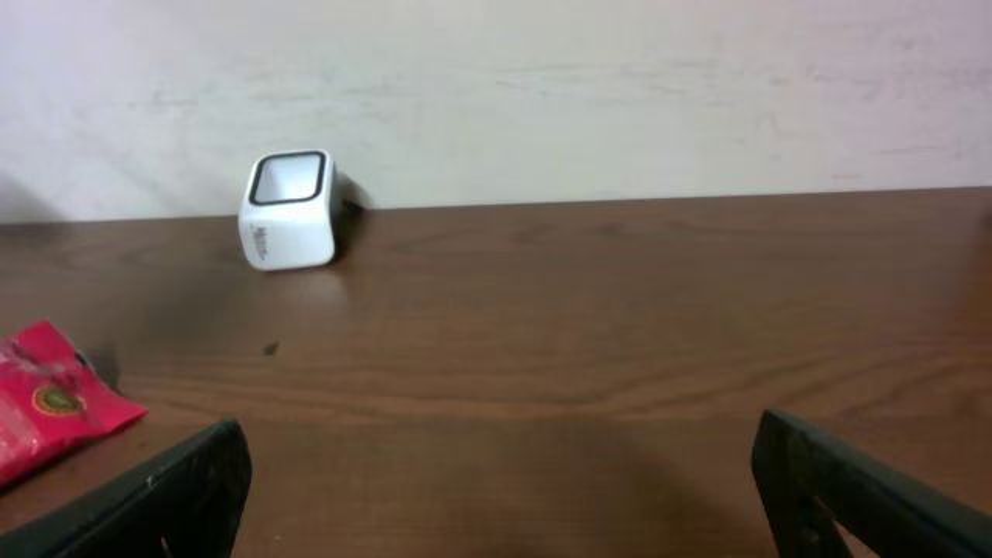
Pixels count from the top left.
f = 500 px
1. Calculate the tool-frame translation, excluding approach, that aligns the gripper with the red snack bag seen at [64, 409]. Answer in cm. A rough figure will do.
left: 27 / down: 13
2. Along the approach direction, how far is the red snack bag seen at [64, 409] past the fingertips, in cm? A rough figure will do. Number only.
18
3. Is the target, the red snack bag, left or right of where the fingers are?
left
